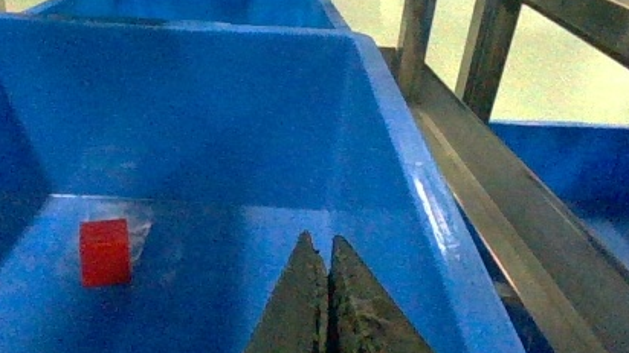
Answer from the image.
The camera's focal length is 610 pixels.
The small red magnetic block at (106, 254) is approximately 3.5cm in width.
